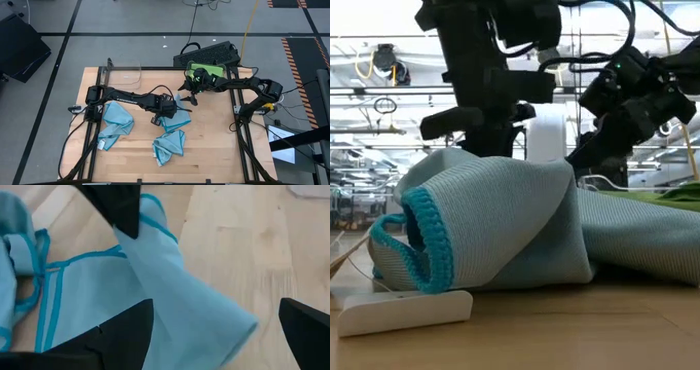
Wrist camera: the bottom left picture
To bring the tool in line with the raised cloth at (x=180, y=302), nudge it left.
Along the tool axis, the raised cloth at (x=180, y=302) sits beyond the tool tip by 61 millimeters.
